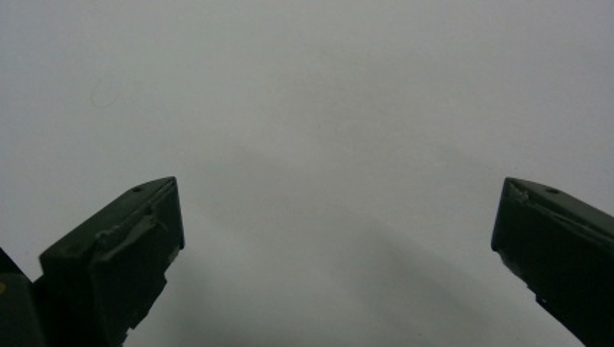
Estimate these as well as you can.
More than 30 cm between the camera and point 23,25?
Nope.
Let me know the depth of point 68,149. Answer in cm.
Estimated at 17.0 cm.
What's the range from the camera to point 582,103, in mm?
154 mm from the camera.
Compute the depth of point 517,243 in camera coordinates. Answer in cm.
The camera is 8.0 cm from point 517,243.
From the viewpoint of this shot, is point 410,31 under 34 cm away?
Yep.
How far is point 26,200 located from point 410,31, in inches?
About 8.9 in, straight-line.
